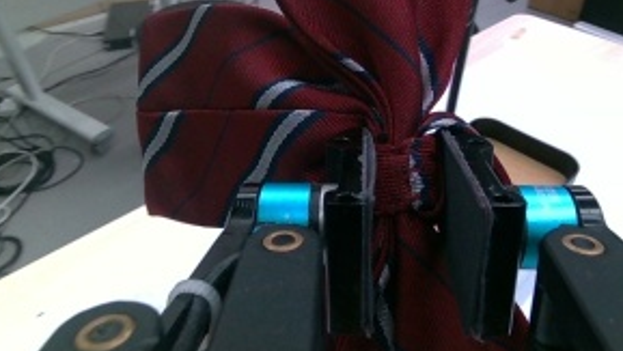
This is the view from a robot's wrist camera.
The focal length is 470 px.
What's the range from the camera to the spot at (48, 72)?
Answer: Around 1942 mm
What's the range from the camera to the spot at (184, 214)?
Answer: Around 132 mm
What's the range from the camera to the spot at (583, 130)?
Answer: Around 432 mm
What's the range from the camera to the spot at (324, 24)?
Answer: Around 92 mm
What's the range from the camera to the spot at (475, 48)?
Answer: Around 585 mm
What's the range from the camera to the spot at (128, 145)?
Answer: Around 1553 mm
